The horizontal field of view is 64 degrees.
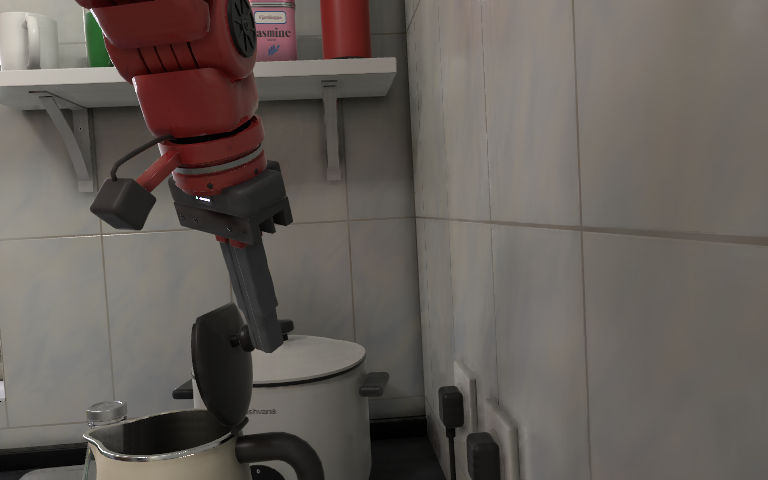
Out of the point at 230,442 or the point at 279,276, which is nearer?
the point at 230,442

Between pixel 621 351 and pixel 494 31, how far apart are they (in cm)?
30.4

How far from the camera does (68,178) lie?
1.018 metres

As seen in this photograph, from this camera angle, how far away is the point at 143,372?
3.419 ft

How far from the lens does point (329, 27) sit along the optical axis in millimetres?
926

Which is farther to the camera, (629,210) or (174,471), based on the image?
(174,471)

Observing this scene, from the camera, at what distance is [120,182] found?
358 millimetres

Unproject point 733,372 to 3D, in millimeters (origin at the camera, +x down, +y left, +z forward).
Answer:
(48, -127, 225)

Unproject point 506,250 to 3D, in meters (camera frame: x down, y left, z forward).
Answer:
(0.009, -0.102, 0.514)

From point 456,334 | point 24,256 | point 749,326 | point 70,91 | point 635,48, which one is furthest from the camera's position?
point 24,256

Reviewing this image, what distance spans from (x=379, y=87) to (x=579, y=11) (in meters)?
0.654

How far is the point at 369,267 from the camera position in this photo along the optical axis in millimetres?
1066

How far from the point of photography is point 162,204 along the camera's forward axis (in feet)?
3.386

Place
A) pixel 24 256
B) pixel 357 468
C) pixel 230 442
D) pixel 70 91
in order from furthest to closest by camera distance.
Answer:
pixel 24 256 → pixel 70 91 → pixel 357 468 → pixel 230 442

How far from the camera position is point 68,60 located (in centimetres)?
100.9

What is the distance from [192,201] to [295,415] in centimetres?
41.7

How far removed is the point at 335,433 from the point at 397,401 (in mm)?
302

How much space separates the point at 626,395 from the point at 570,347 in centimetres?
7.3

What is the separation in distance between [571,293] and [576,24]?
15.6cm

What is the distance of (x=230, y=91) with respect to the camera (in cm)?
37.7

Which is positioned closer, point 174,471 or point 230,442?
point 174,471

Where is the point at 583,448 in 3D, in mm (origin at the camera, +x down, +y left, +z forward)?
(125, -120, 372)

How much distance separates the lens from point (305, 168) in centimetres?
104.9
